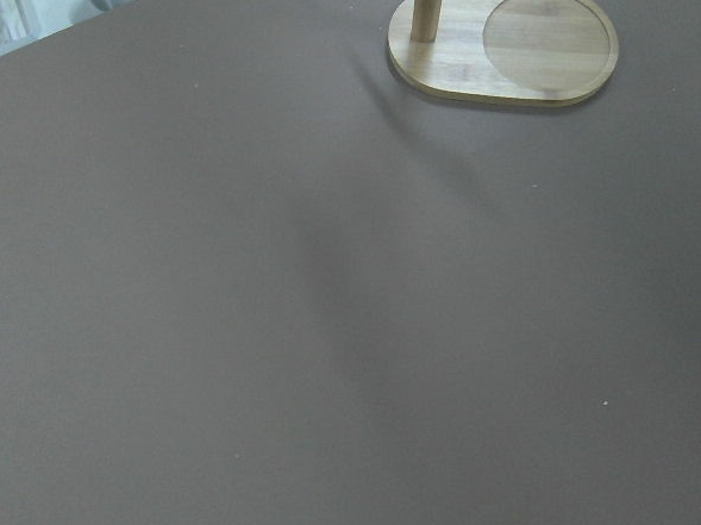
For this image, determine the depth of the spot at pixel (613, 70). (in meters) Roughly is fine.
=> 0.51 m
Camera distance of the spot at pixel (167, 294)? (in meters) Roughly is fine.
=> 0.46 m
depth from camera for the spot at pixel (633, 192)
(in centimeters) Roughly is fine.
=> 48 cm
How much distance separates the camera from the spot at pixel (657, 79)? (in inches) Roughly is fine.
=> 20 in
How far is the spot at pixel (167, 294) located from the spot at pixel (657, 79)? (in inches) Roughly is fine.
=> 19 in
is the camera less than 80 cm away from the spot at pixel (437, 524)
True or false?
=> true
